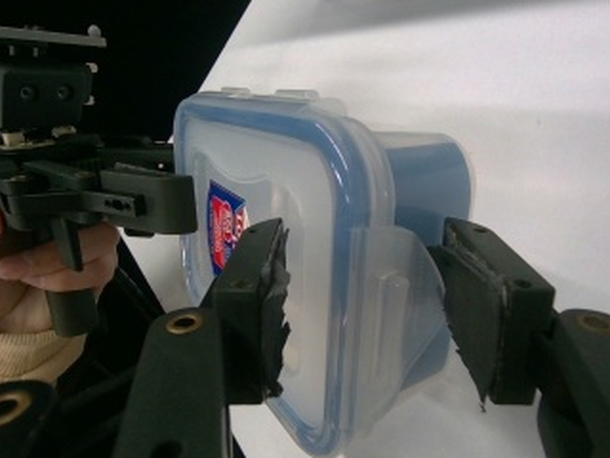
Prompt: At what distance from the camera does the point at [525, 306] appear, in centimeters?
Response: The point at [525, 306] sits about 6.9 centimeters away.

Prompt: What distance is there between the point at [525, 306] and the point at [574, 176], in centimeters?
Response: Around 10.0 centimeters.

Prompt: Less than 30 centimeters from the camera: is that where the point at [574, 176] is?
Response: Yes

